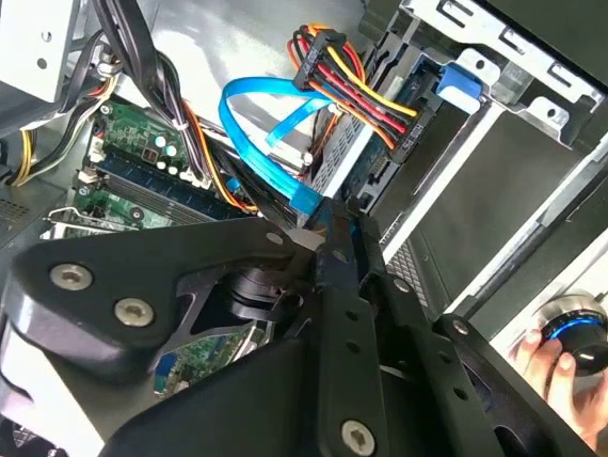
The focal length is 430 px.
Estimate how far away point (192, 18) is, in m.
0.29
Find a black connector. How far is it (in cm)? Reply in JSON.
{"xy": [328, 36], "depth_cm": 15.8}
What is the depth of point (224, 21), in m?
0.29
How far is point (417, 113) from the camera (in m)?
0.16
